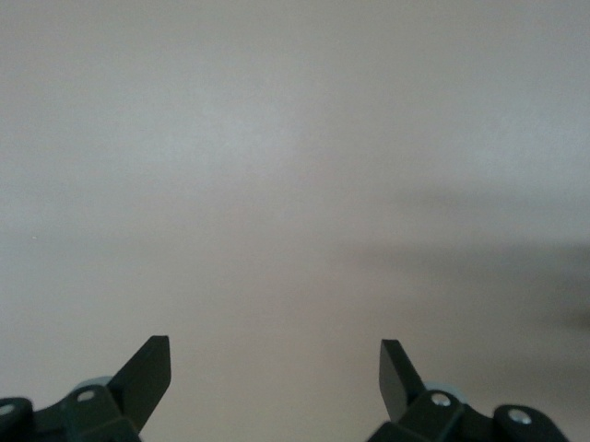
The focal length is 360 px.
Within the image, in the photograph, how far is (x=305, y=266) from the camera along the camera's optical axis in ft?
1.889

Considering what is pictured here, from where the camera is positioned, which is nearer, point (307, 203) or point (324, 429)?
point (307, 203)

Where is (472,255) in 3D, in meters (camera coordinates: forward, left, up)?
(0.547, -0.268, -0.047)

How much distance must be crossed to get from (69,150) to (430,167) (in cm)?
58.3

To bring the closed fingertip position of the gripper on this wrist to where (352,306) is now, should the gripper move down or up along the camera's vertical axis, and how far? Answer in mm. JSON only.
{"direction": "down", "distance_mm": 69}

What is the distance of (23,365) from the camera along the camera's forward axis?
656 mm

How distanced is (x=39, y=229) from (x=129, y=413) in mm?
635

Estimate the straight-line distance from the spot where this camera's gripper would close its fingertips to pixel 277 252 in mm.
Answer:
414

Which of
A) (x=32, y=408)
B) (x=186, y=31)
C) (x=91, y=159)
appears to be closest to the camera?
(x=32, y=408)

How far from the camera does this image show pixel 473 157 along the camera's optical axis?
527 mm

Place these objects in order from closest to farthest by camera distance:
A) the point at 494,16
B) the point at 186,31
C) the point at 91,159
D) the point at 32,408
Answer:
the point at 32,408 → the point at 494,16 → the point at 186,31 → the point at 91,159

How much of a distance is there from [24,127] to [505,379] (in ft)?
2.920

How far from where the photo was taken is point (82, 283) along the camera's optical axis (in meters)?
0.620

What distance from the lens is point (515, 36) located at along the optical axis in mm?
499

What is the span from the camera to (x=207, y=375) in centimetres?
62.1

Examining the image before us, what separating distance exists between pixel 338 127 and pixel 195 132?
0.736ft

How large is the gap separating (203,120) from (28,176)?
1.064ft

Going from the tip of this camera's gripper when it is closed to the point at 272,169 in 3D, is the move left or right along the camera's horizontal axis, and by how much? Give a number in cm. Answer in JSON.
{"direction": "left", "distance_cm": 2.9}

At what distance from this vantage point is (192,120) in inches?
22.10

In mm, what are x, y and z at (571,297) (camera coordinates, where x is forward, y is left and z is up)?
(540, -417, -111)

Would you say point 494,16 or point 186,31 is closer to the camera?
point 494,16

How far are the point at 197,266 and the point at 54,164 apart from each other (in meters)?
0.296

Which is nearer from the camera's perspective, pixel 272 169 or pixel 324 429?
pixel 272 169

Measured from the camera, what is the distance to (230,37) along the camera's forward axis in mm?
538

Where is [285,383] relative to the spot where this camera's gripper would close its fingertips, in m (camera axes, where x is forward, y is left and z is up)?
(0.443, 0.011, -0.209)

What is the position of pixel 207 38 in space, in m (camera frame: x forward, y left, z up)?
(0.541, 0.137, 0.285)

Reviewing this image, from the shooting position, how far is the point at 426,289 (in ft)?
1.841
